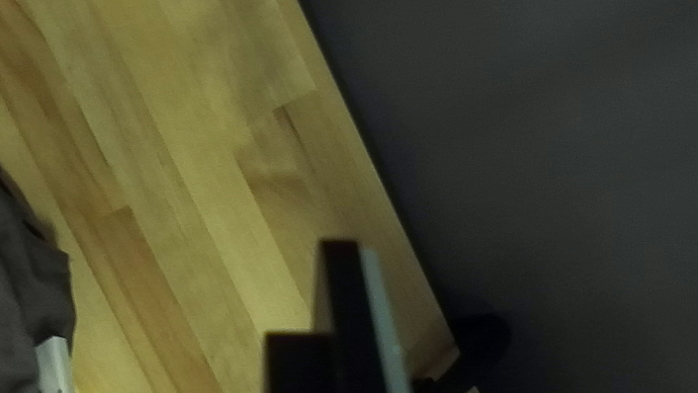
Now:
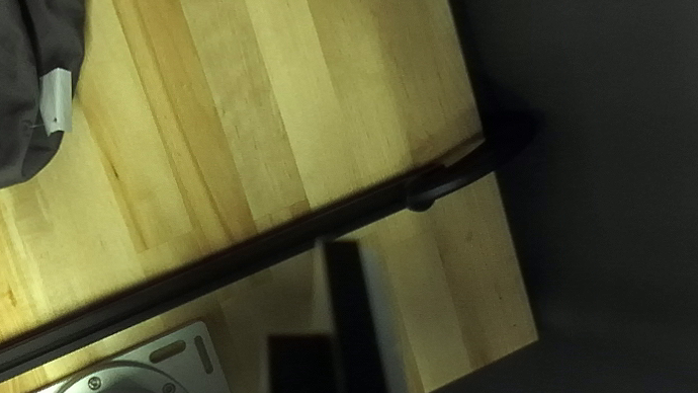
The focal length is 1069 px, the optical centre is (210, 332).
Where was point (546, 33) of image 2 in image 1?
[512, 236]
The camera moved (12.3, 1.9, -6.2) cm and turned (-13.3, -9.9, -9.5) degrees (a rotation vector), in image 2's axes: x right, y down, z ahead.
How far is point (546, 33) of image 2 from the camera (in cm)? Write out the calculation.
In image 1: (512, 236)
Lens distortion: small
Without the rotation = (512, 236) rotated by (13.3, 9.9, 9.5) degrees = (779, 35)
Disparity in x = 779 - 546 = 233 px
Pixels from centre = 779 - 210 = 569 px
Depth = (focal length · move right - pixels from centre · move ahead) / disparity = (1069 · 12.3 - 569 · (-6.2)) / 233 = (13148.7 - (-3527.8)) / 233 = 16676.5 / 233 = 71.6 cm
